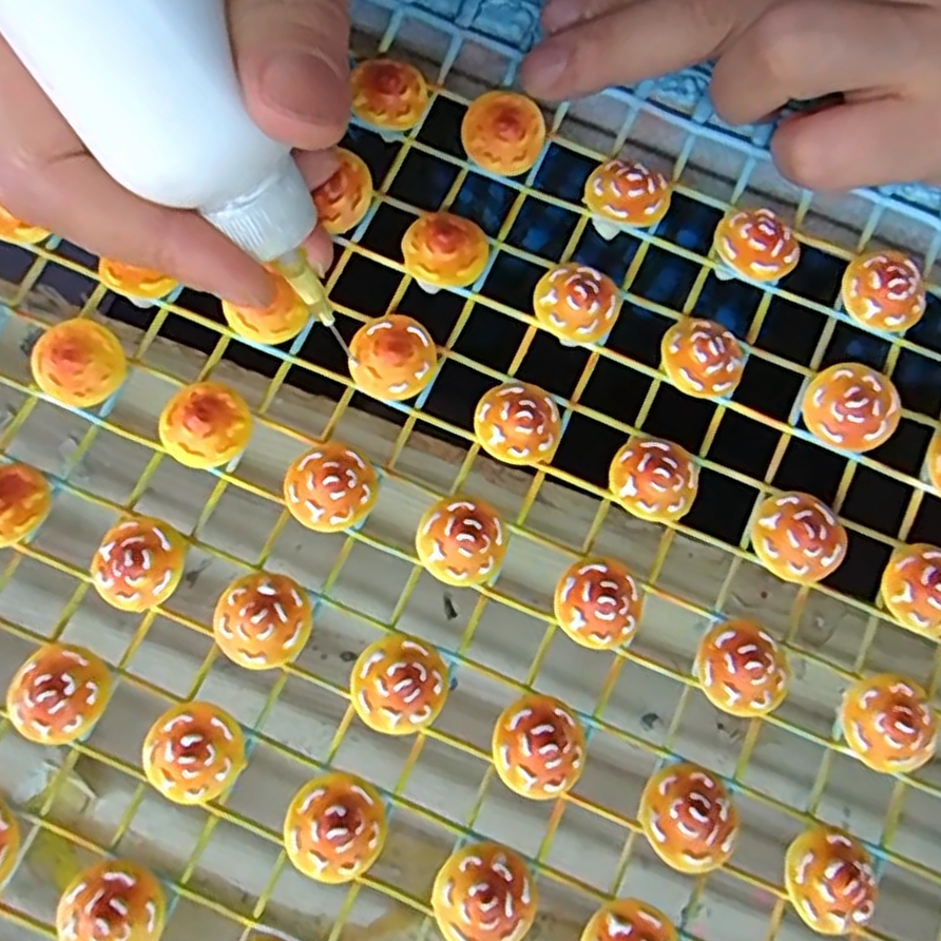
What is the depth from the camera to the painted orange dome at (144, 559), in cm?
16.9
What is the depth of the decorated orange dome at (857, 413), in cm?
18.0
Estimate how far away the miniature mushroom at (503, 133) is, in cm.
19.2
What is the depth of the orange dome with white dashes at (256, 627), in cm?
16.6
